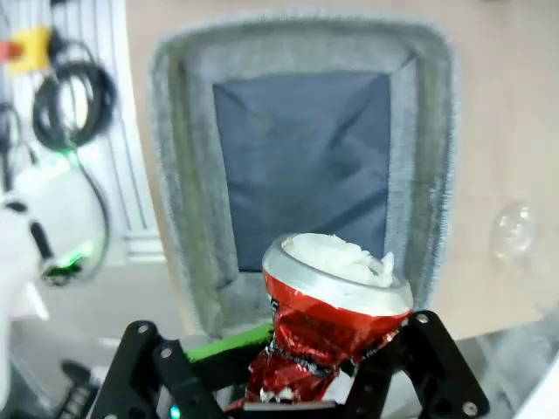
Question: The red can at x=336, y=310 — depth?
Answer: I'd estimate 0.099 meters.

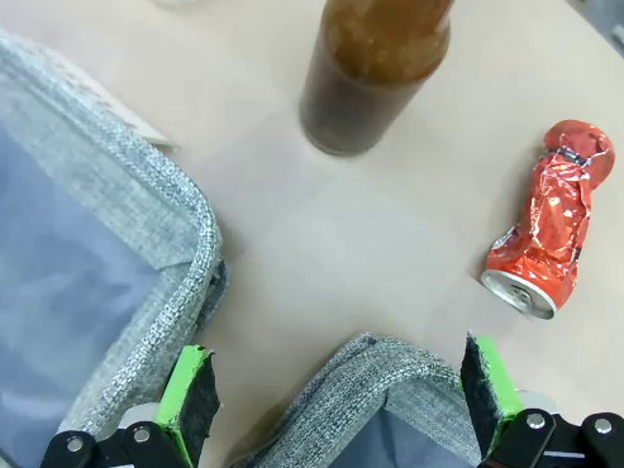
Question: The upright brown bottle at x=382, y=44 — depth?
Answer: I'd estimate 0.160 meters.

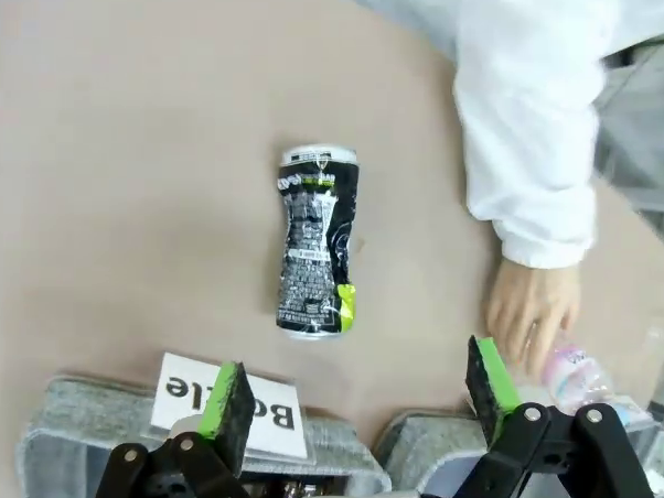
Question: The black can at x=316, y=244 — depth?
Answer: I'd estimate 0.266 meters.

